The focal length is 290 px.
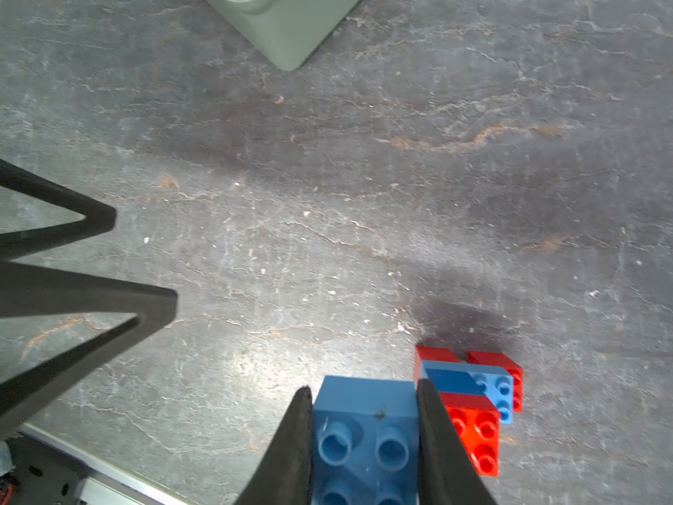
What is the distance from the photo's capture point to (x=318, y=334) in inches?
11.34

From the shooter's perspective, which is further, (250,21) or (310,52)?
(310,52)

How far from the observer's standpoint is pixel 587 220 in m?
0.255

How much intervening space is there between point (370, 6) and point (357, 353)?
1.063 ft

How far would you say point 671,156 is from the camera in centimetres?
24.6

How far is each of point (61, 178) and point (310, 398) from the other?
1.283ft

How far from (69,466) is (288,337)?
0.242 meters

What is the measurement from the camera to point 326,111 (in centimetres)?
29.5

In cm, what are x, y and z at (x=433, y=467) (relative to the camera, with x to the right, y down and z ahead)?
(2.3, 4.7, 6.9)

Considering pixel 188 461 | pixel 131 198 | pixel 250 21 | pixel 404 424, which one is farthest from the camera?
pixel 131 198

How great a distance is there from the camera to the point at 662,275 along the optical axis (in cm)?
24.4

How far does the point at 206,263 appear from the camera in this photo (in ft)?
1.010

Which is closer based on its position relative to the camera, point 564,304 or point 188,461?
point 564,304

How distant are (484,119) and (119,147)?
0.375m

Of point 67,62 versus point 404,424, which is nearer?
point 404,424

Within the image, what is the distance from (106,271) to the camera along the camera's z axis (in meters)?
0.323

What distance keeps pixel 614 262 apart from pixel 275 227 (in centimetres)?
32.1

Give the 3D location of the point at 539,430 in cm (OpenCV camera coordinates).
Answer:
(18.4, 14.9, 25.5)

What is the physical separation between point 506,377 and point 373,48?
0.303m

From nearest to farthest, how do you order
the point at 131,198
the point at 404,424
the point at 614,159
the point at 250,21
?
1. the point at 404,424
2. the point at 250,21
3. the point at 614,159
4. the point at 131,198

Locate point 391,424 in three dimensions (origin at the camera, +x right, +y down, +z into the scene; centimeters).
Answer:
(1.6, 4.7, 8.6)

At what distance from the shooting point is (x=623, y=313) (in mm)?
248

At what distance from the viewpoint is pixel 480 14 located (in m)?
0.276
